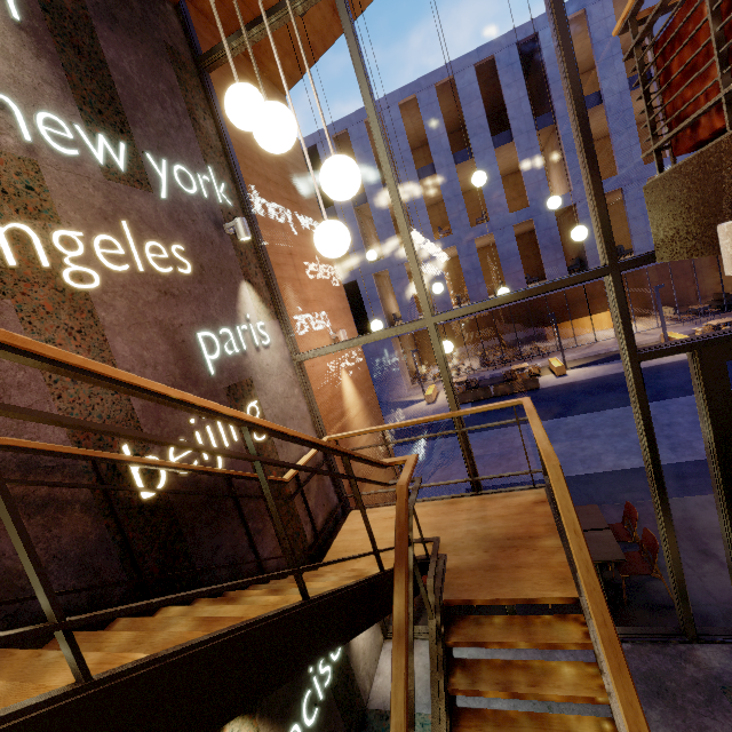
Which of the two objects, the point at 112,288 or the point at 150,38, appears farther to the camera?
the point at 150,38

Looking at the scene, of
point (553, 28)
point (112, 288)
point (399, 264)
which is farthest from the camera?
point (399, 264)

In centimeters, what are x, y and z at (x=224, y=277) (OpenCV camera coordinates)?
(-163, -103, 423)

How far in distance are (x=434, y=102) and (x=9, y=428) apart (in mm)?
22666

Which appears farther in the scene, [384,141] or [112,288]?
[384,141]

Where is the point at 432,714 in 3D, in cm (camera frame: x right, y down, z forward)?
(48, 250, 263)

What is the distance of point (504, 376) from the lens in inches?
742

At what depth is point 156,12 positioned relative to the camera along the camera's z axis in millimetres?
4238

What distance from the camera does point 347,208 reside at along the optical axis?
21422mm

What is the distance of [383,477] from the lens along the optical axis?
737cm

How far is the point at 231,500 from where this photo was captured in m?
3.53

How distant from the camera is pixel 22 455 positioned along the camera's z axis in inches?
84.0

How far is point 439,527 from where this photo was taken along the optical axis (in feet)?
14.1

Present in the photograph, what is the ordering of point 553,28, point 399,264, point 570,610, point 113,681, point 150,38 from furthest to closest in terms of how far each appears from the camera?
point 399,264, point 570,610, point 150,38, point 553,28, point 113,681

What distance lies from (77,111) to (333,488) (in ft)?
16.2

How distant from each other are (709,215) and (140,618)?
409cm

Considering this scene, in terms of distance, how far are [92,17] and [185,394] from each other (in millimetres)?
4154

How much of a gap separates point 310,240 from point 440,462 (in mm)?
8494

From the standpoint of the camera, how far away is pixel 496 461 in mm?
11125

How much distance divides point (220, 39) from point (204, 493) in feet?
21.2

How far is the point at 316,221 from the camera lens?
7309 mm

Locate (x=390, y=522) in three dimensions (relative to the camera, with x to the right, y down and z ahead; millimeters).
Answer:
(317, 2013, 4719)

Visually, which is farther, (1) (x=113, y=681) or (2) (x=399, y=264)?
(2) (x=399, y=264)
